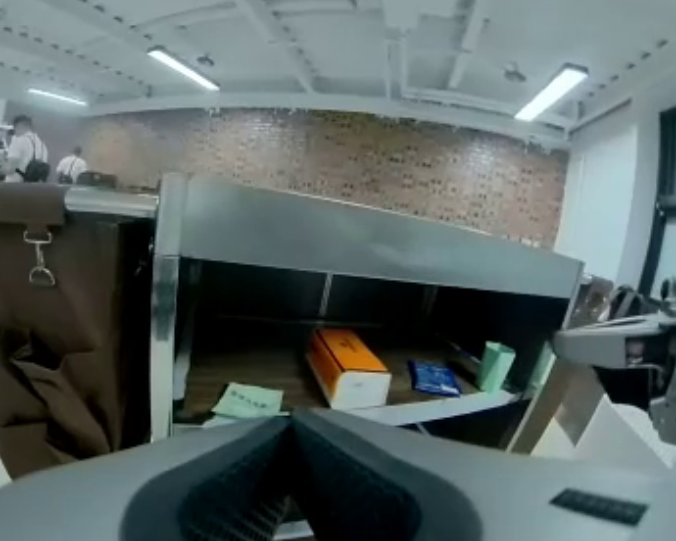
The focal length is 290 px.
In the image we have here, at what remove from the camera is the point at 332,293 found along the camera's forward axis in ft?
2.735

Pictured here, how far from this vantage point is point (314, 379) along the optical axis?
52.0cm

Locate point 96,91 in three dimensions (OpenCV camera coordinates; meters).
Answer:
(-3.741, -2.956, 3.333)

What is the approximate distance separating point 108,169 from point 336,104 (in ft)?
12.757

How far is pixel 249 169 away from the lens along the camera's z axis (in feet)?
12.596

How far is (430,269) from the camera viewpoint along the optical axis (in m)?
0.374

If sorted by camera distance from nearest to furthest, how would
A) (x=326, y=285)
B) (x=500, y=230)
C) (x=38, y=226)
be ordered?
(x=38, y=226) → (x=326, y=285) → (x=500, y=230)

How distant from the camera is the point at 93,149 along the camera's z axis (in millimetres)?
3953

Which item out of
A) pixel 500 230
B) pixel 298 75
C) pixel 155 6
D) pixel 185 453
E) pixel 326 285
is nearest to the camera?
pixel 185 453

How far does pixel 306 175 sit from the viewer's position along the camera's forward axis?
3769 millimetres

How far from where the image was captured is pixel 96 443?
28.2 centimetres

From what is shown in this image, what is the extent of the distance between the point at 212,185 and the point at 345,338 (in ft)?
1.240

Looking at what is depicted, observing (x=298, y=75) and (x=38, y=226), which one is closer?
(x=38, y=226)

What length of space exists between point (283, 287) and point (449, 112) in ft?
12.026

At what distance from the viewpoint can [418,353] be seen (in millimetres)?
737

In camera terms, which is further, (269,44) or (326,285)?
(269,44)

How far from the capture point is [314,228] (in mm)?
303

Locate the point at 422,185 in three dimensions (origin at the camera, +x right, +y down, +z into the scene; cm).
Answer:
(106.4, -105.4, 362.6)

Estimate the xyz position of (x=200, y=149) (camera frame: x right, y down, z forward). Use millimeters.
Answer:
(-1974, -1805, 3859)

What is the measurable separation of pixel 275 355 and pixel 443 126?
387.6 cm

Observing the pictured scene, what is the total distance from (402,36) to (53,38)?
389.0 cm

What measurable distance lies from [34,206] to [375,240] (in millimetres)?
359

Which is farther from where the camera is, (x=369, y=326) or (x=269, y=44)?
(x=269, y=44)
